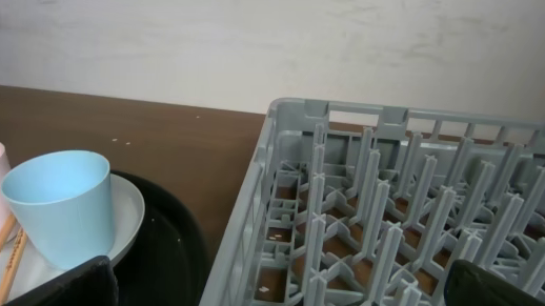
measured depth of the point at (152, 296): 286 millimeters
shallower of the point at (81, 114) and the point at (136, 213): The point at (136, 213)
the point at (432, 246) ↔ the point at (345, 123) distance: 347 millimeters
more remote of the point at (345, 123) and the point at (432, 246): The point at (345, 123)
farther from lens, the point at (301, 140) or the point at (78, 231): The point at (301, 140)
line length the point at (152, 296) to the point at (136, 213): 95 millimeters
